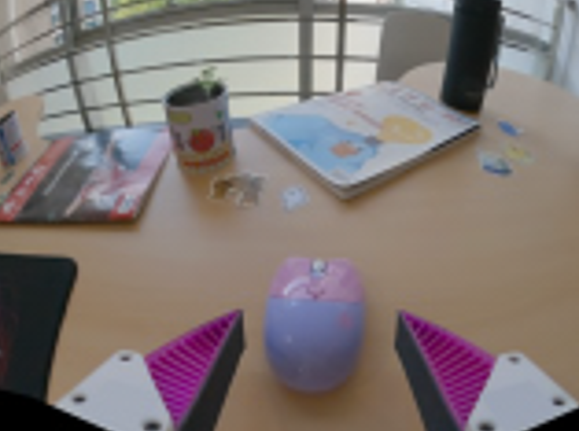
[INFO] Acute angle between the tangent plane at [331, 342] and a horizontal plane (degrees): 26°
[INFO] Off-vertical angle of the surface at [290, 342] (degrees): 60°
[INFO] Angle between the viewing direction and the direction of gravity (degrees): 46°
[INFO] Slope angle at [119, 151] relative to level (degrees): 1°
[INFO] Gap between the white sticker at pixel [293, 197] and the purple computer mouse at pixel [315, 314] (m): 0.097 meters
